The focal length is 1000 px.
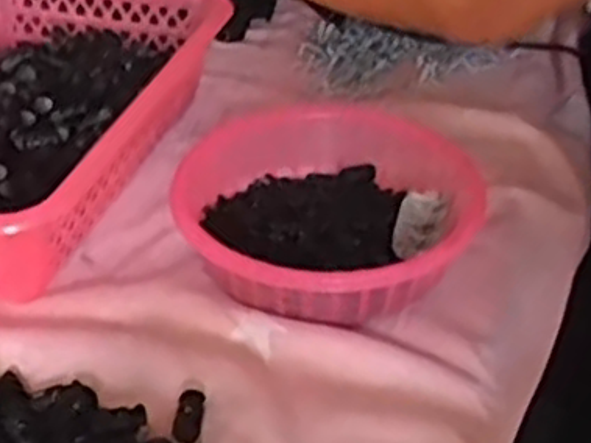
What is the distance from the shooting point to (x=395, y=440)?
0.462 m

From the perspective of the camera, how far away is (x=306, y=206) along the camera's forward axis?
0.591m

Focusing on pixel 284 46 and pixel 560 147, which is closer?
pixel 560 147

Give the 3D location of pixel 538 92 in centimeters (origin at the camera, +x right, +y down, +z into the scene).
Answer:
(17.7, -9.3, 74.2)

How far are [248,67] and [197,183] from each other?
0.643 feet

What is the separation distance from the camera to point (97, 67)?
66.9 cm

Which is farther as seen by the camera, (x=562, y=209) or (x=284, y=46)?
(x=284, y=46)

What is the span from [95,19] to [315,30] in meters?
0.170

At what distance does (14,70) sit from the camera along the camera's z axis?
65.7 centimetres

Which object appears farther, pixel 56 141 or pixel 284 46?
pixel 284 46

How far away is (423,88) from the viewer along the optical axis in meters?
0.735

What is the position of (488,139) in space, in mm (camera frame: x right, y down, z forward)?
(130, -54, 682)

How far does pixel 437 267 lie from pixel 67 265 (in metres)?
0.211

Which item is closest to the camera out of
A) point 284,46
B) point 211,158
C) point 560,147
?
point 211,158

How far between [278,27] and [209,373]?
1.276ft

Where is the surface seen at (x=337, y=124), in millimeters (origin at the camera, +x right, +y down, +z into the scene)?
(25, -59, 611)

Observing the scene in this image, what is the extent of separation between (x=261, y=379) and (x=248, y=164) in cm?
17.6

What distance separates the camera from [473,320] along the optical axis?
1.773 ft

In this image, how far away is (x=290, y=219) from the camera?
1.889 feet

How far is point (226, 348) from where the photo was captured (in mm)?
509

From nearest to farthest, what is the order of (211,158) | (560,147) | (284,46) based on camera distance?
(211,158) → (560,147) → (284,46)

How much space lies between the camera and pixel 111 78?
2.150 ft

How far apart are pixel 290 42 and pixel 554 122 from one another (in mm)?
209
